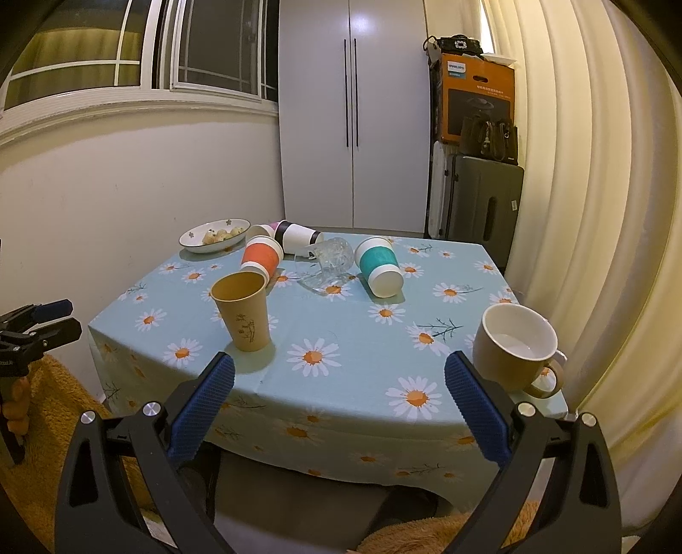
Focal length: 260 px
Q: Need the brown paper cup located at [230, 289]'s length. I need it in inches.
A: Around 4.1 inches
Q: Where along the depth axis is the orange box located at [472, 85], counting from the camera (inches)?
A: Around 37.3 inches
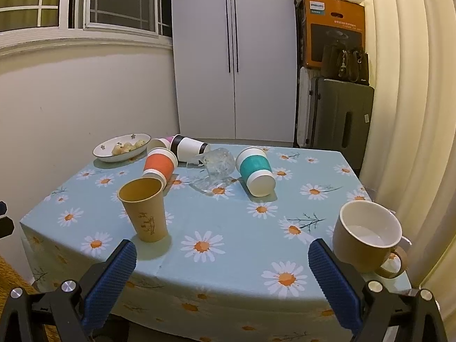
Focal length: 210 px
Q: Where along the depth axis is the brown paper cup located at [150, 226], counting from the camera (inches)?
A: Around 12.0 inches
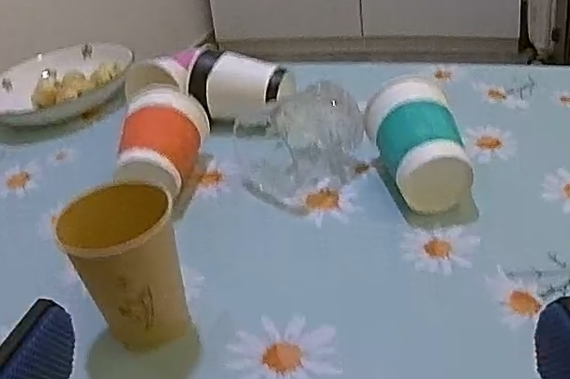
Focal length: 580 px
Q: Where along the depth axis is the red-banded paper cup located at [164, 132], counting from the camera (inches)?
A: Around 18.0 inches
